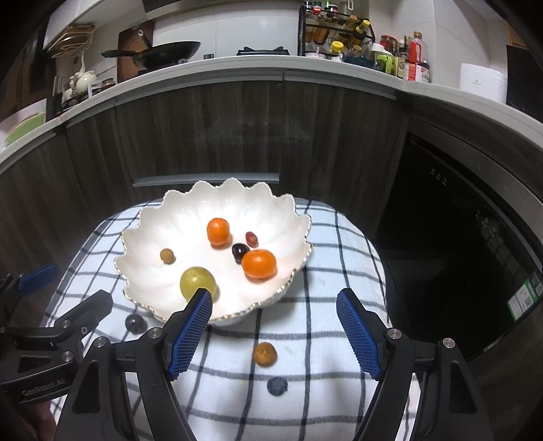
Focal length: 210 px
Pixel (147, 256) to pixel (420, 314), how far? In mm, please. I'd say 675 millimetres.
Please report the distance between the lens and pixel (399, 216). In mm, please. Roughly 603 millimetres.
What's the depth to pixel (237, 84)? In mm, please. Estimated at 481 millimetres.
distance from camera to pixel (366, 179)? In mm, please. Roughly 669 millimetres.
Is pixel (147, 256) more distant from the camera than 200 millimetres? True or false? True.
Now determine: pixel (111, 120) or pixel (304, 211), which is farther from the camera? I think pixel (111, 120).
Camera distance of pixel (420, 314)? In mm, please. About 462 millimetres.
